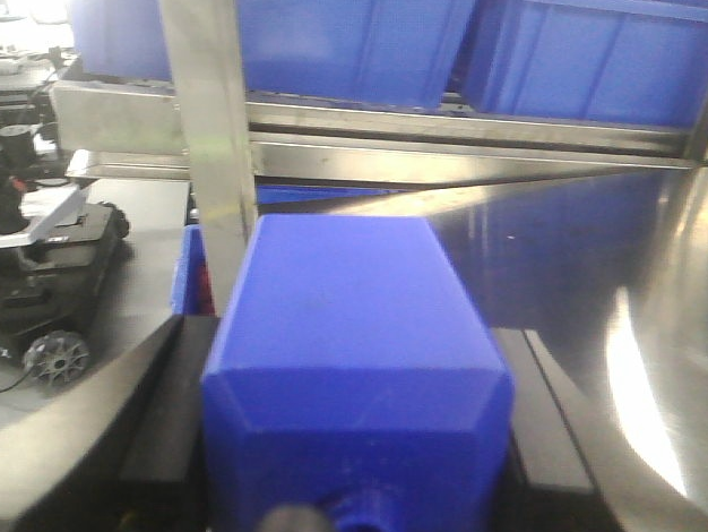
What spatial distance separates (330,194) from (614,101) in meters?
0.380

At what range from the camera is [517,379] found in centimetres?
9.6

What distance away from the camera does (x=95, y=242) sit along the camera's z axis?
1382 mm

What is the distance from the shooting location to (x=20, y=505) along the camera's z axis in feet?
0.190

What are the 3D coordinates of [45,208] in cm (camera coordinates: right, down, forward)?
(-64.2, -11.9, 114.4)

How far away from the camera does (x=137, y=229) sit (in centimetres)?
162.2

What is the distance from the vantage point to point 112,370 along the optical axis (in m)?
0.089

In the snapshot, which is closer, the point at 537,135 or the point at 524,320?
the point at 524,320

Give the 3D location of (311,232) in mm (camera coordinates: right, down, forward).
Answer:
(-9, -7, 122)

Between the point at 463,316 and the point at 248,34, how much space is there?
59.0cm

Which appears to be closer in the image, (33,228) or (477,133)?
(477,133)

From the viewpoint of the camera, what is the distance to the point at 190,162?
1.775 ft

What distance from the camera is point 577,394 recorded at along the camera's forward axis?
0.093 m

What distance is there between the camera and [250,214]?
587 mm

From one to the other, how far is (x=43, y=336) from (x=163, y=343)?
1246 millimetres

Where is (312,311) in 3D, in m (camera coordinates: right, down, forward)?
(-0.007, 0.007, 0.090)

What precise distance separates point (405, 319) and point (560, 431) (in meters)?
0.028

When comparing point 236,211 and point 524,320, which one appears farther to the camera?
point 236,211

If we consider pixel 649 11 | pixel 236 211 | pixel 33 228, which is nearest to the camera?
pixel 236 211

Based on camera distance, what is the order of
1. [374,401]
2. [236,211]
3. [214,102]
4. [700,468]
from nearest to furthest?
[374,401] < [700,468] < [214,102] < [236,211]

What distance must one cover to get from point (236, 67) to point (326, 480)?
1.592 feet

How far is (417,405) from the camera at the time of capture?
0.245 feet

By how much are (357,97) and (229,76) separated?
8.12 inches
